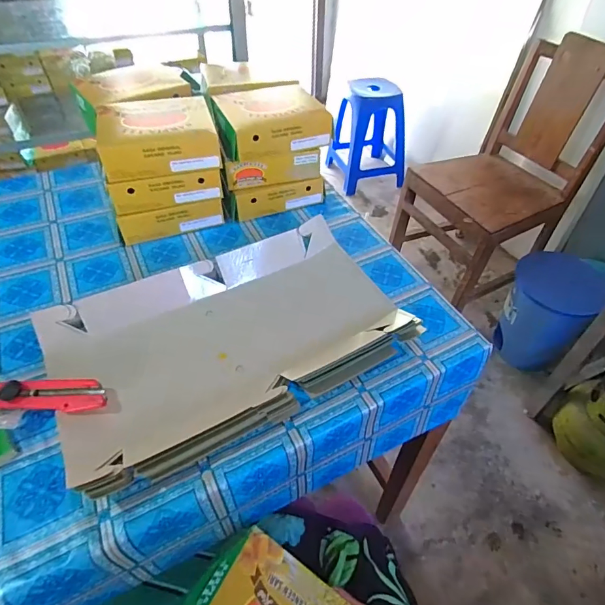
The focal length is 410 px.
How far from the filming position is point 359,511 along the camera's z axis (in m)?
0.668

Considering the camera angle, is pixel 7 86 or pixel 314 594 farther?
pixel 7 86

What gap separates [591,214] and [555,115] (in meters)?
0.395

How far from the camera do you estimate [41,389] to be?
1.520ft

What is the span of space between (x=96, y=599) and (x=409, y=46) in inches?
88.55

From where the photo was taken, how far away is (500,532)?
3.339 feet

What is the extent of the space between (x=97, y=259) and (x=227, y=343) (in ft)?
0.843

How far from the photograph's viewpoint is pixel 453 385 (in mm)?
535

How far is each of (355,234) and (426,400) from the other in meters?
0.292

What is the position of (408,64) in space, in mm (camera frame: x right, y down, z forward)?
(521, -1161, 1950)

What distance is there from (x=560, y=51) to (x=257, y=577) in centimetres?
153.5

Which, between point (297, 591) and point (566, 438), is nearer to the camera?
point (297, 591)

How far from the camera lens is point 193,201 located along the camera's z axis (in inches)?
25.11

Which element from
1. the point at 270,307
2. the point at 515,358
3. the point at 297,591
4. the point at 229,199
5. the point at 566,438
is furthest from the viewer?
the point at 515,358

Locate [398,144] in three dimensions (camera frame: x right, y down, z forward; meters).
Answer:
(0.461, -0.752, 1.910)

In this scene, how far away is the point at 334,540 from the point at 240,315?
0.319 m

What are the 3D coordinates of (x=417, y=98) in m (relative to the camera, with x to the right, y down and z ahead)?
(0.568, -1.001, 1.961)

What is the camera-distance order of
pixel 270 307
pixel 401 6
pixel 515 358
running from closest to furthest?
pixel 270 307 → pixel 515 358 → pixel 401 6

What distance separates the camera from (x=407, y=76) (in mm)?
1982

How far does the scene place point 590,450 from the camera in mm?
1026

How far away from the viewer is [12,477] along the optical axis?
426 mm

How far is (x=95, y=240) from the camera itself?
0.664 meters
